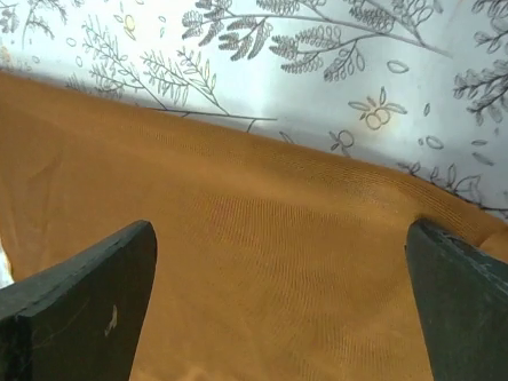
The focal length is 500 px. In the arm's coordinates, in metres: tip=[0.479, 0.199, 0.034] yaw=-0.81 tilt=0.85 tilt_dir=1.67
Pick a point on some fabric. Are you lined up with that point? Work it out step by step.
Fabric: pixel (280, 334)
Spot straight below the gripper: (336, 198)
Offset right in the image ~ -0.031 m
Offset up in the image ~ -0.079 m
Image right, in the arm's axes = (cos(yaw), sin(yaw)) = (cos(-0.81), sin(-0.81)) = (0.689, -0.724)
Image up, in the arm's axes = (-sin(yaw), cos(yaw)) = (0.724, 0.689)
Move = offset right * image right + offset up * image up = -0.031 * (0.689, -0.724) + (-0.079) * (0.724, 0.689) = (-0.079, -0.032) m
Target = tip + move = (0.479, 0.199) + (-0.079, -0.032) = (0.400, 0.167) m
Length of the move = sqrt((-0.079)**2 + (-0.032)**2) = 0.085 m
Lined up (within 0.02 m)? 0.085 >= 0.02, so no
